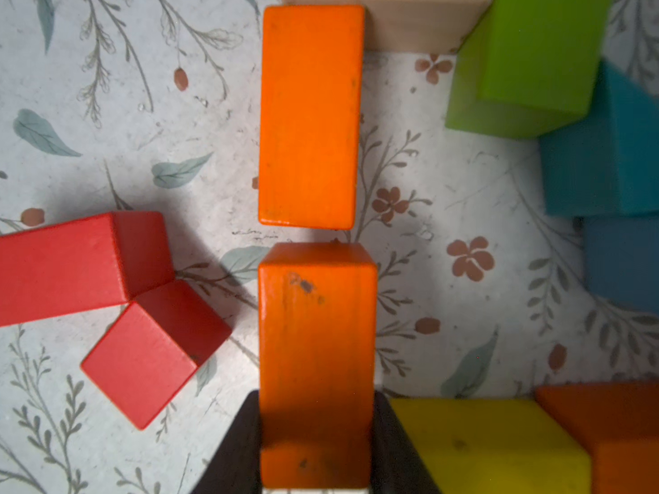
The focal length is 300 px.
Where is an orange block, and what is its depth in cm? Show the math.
Position in the image: (316, 280)
Endpoints: (260, 365), (373, 365)
Apparent span = 373 - 260 = 113 px
Real span ~ 3.0 cm
Depth = focal length * real span / apparent span = 300 * 3.0 / 113 = 8.0 cm
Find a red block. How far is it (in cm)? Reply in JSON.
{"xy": [83, 264], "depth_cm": 9.7}
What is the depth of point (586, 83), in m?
0.080
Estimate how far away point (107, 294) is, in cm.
9.7
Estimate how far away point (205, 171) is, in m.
0.120
